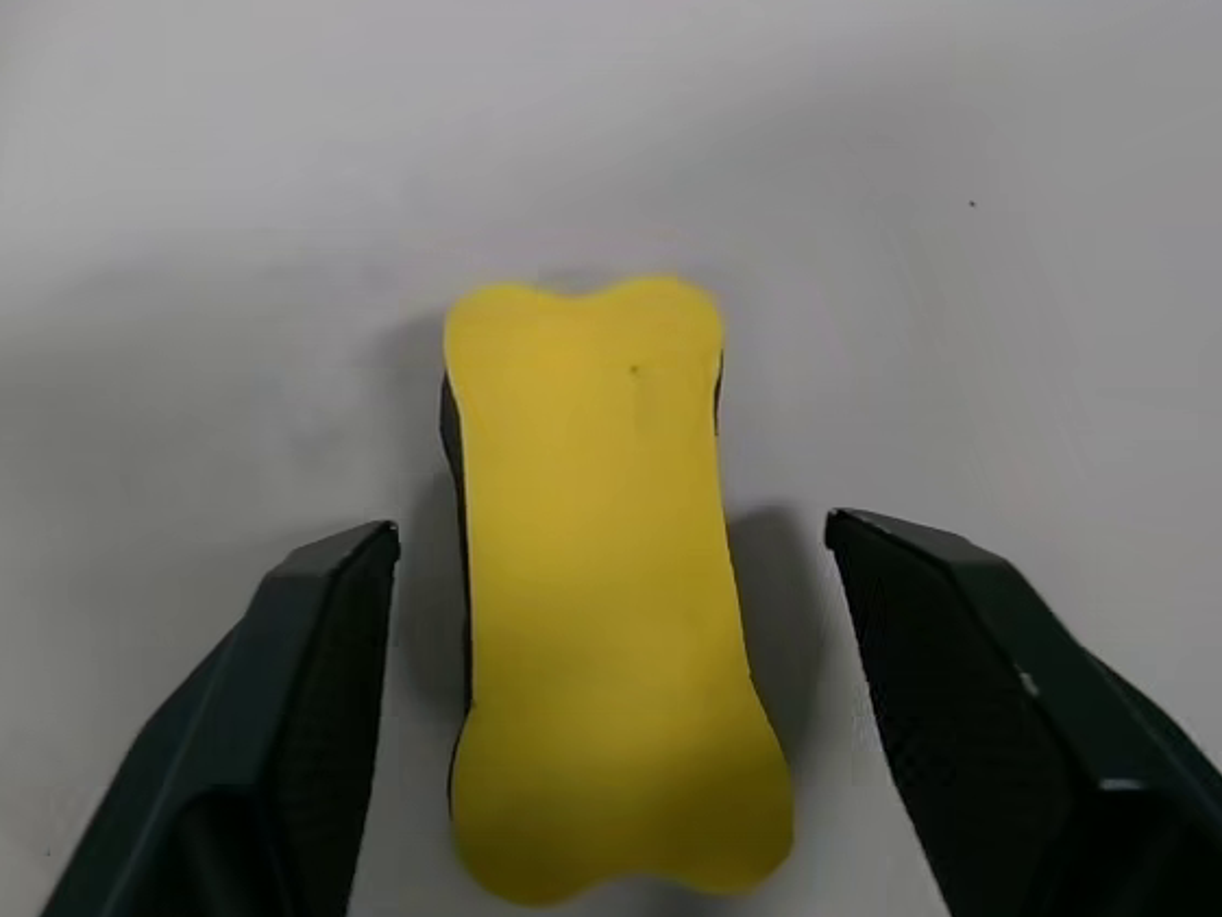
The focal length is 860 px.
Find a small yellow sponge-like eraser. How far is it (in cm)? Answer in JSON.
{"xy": [617, 750], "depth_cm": 8.6}
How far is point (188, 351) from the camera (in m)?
0.114
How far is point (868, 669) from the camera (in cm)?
9.2
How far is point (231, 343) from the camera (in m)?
0.115
